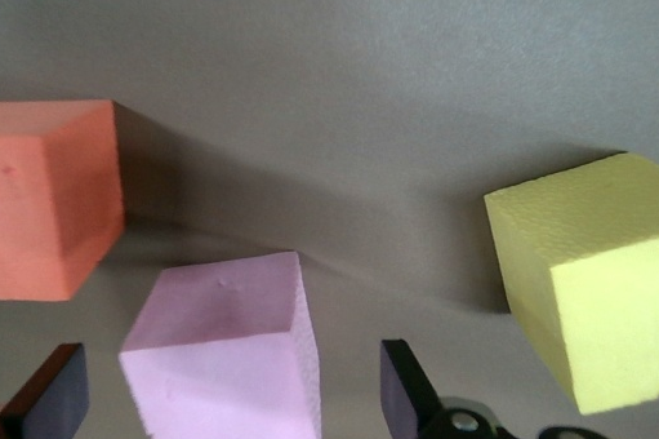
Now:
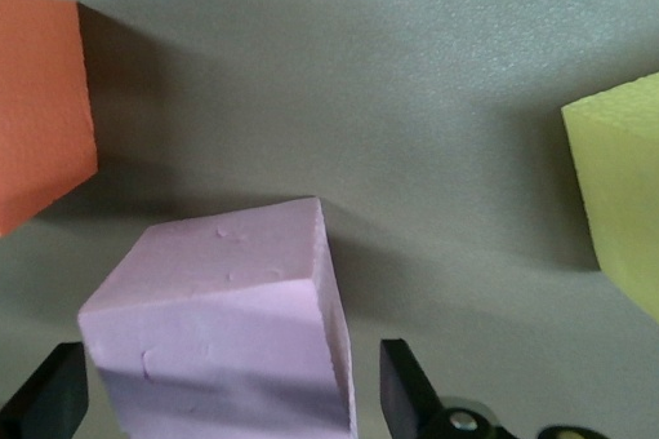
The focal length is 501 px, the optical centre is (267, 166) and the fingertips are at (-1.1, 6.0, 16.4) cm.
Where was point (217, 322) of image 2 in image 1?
[223, 359]
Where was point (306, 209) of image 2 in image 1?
[287, 264]
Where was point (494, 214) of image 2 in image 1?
[432, 270]
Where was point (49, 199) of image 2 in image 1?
[94, 262]
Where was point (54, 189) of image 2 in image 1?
[97, 253]
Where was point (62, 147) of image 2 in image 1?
[102, 219]
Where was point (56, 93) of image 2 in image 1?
[98, 178]
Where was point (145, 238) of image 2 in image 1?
[161, 281]
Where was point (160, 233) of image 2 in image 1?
[173, 277]
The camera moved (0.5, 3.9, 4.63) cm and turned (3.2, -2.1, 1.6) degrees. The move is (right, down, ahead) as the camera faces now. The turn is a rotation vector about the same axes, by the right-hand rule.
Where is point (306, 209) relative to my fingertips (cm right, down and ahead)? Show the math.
Match in image 1: (287, 264)
Lens distortion: small
Without the rotation = (287, 264) rotated by (-3.2, 2.1, -1.6) degrees = (309, 293)
Shift in y = 293 − 209 = 84 px
Pixels from centre = 293 − 166 = 127 px
Depth = (focal length × move down − pixels from centre × move ahead) / shift = (501 × 3.9 − 127 × 4.63) / 84 = (1953.9 − 588.01) / 84 = 1365.89 / 84 = 16.3 cm
Right of the camera = (x − centre x) × depth / focal length = (306 − 267) × 16.3 / 501 = 1.3 cm
Down from the camera = (y − centre y) × depth / focal length = (209 − 166) × 16.3 / 501 = 1.4 cm
Offset = (right, down, depth) − fingertips = (1.3, 1.4, 16.3) − (-1.1, 6.0, 16.4) = (2.4, -4.6, -0.1) cm
Between the fingers? no
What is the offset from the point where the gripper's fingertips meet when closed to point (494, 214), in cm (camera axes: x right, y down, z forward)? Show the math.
Match in image 1: (432, 270)
Lens distortion: small
Without the rotation = (432, 270) rotated by (-3.2, 2.1, -1.6) degrees = (458, 296)
Shift in y = 296 − 214 = 82 px
Pixels from centre = 296 − 166 = 130 px
Depth = (focal length × move down − pixels from centre × move ahead) / shift = (501 × 3.9 − 130 × 4.63) / 82 = (1953.9 − 601.9) / 82 = 1352 / 82 = 16.5 cm
Right of the camera = (x − centre x) × depth / focal length = (494 − 267) × 16.5 / 501 = 7.5 cm
Down from the camera = (y − centre y) × depth / focal length = (214 − 166) × 16.5 / 501 = 1.6 cm
Offset = (right, down, depth) − fingertips = (7.5, 1.6, 16.5) − (-1.1, 6.0, 16.4) = (8.6, -4.4, 0.1) cm
Between the fingers? no
